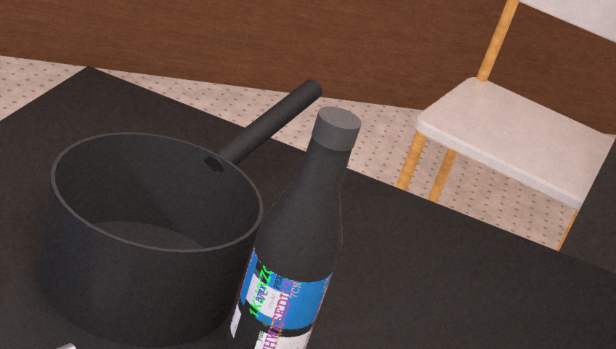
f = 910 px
[request] Compare the depth of the bottle at (297, 244) and the pot at (159, 213). Which is farther?
a) the pot b) the bottle
[reply] a
[request] Compare the depth of point (428, 285) and point (223, 1). Which is farther?
a) point (223, 1) b) point (428, 285)
[reply] a
[request] Compare the depth of point (159, 338) and point (274, 132). Which is farther?
a) point (159, 338) b) point (274, 132)
[reply] b
[request] Compare the depth of point (54, 64) and point (537, 251). Which is farther?
a) point (537, 251) b) point (54, 64)
[reply] b
[request] depth of point (545, 204)
a) 4252 mm b) 2851 mm
[reply] b
